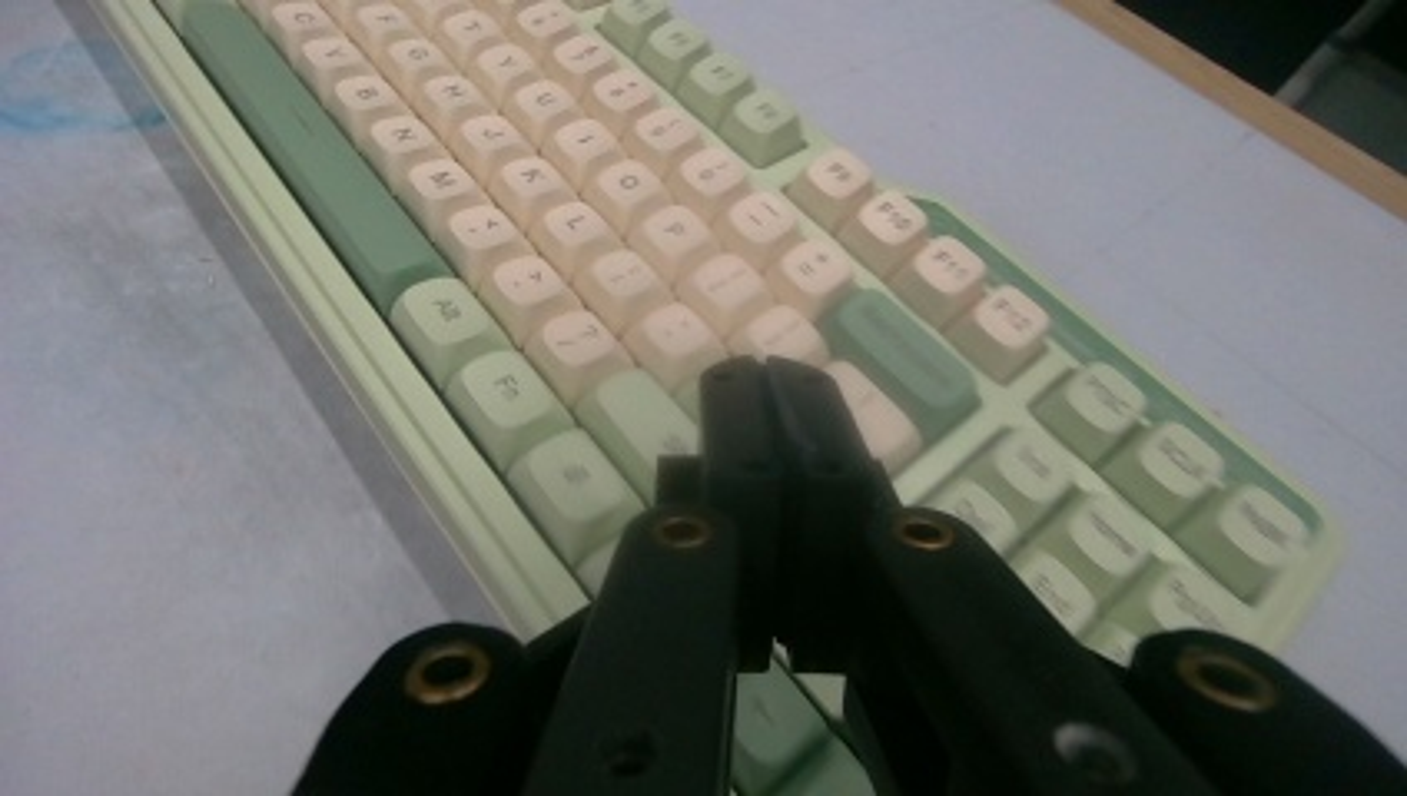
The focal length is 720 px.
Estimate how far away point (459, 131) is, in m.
0.181
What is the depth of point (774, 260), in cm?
17.4
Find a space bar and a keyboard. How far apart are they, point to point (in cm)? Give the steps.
Space bar: pixel (389, 257), depth ~ 15.6 cm
Keyboard: pixel (555, 217), depth ~ 17.0 cm
Offset in the image plane ~ 3.5 cm
Depth offset = 17.0 - 15.6 = 1.4 cm
Distance = sqrt(offset in the image plane**2 + depth offset**2) = sqrt(3.5**2 + 1.4**2) = 3.8 cm
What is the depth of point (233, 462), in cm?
15.3
